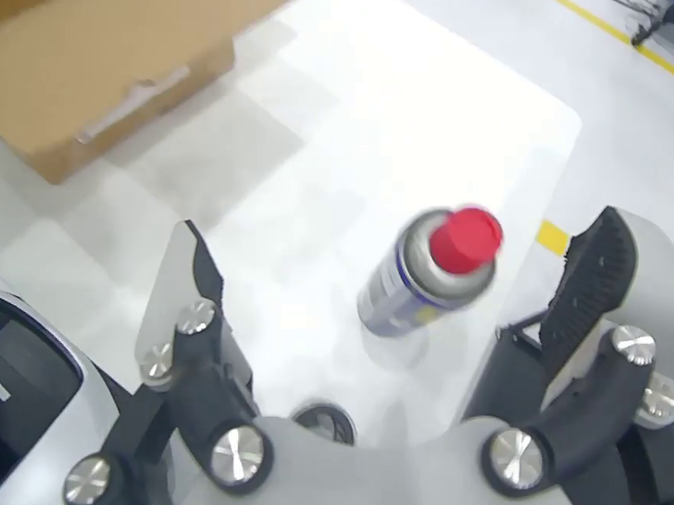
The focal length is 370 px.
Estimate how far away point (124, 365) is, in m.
0.300
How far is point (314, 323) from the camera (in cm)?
34.5
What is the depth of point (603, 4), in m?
2.102
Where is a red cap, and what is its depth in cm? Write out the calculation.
Pixel: (467, 239)
Edge pixels: (441, 267), (492, 215)
Apparent size = √((492 − 441)² + (267 − 215)²) = 73 px
True size ≈ 4.0 cm
Distance = focal length × true size ÷ apparent size = 370 × 4.0 ÷ 73 = 20.3 cm
